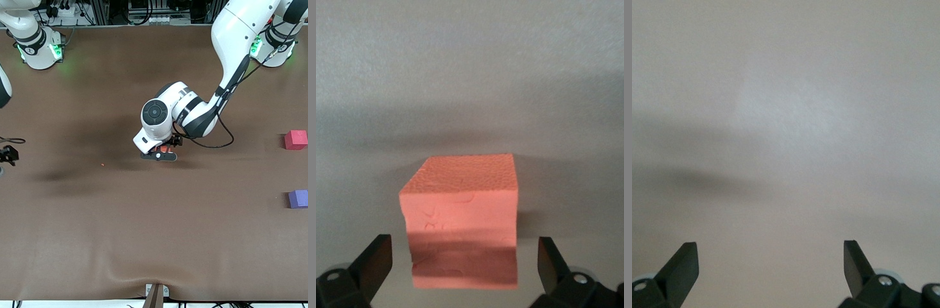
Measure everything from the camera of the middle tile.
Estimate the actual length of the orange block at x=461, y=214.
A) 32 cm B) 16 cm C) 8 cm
C

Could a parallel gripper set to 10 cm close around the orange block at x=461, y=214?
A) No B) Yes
B

